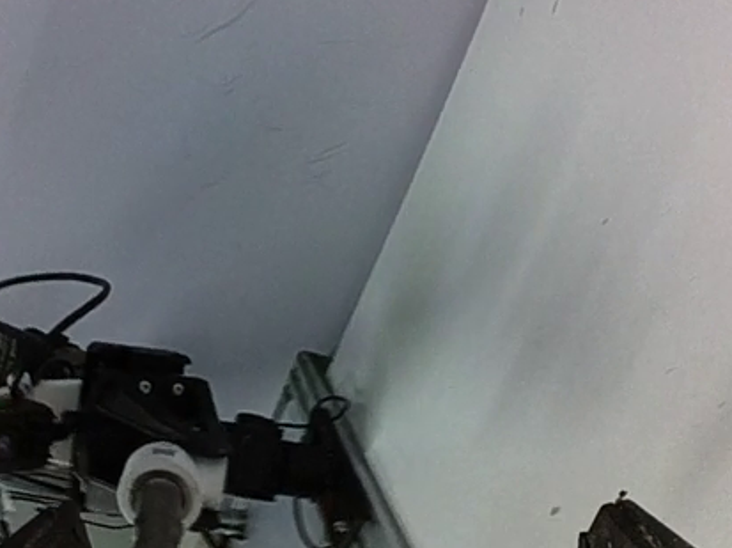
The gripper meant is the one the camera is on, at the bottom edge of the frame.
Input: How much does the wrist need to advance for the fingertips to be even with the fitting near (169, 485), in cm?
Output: Roughly 11.3 cm.
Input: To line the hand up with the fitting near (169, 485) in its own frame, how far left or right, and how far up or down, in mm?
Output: Shift 76 mm left and 119 mm down.
